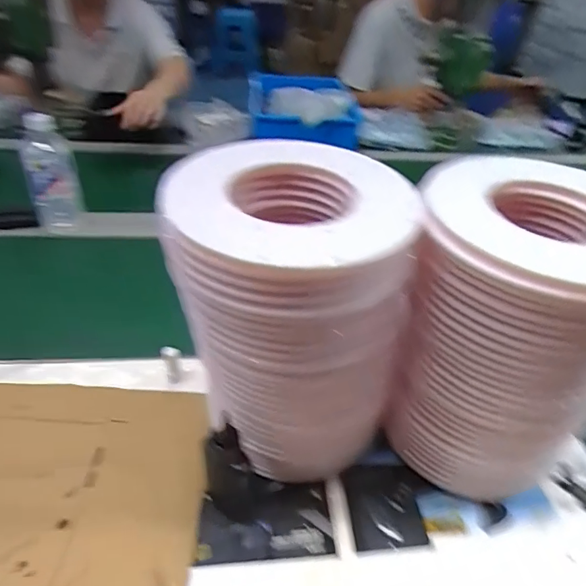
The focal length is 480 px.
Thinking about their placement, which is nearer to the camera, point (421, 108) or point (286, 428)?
point (286, 428)

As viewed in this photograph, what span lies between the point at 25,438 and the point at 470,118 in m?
1.343

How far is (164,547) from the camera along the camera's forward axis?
1.449ft

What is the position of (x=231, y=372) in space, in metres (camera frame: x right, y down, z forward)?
(-0.051, 0.066, 0.396)

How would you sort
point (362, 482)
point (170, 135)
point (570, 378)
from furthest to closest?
point (170, 135) > point (362, 482) > point (570, 378)

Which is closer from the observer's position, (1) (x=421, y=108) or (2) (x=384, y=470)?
(2) (x=384, y=470)

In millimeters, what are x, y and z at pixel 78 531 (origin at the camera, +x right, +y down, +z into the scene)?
(-201, 223, 447)

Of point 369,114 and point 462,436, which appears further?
point 369,114

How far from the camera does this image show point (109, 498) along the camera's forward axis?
471 millimetres

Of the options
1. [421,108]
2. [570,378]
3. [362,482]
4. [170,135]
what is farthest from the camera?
[421,108]

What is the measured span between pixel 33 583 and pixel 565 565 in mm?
489

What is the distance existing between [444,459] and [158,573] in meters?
0.291

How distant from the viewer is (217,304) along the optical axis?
0.334 meters

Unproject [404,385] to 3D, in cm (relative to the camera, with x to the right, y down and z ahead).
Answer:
(11.2, 9.3, 47.9)

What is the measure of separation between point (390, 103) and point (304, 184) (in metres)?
1.138

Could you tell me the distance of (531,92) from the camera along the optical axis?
171.8cm

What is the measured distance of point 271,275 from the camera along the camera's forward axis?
0.976ft

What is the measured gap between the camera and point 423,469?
1.654 feet

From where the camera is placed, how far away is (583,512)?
0.500 metres

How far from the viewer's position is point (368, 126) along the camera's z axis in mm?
1272

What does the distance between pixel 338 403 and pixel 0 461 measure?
33.1cm

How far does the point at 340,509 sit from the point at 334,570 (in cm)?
5.7

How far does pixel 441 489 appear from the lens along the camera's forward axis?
1.641 feet
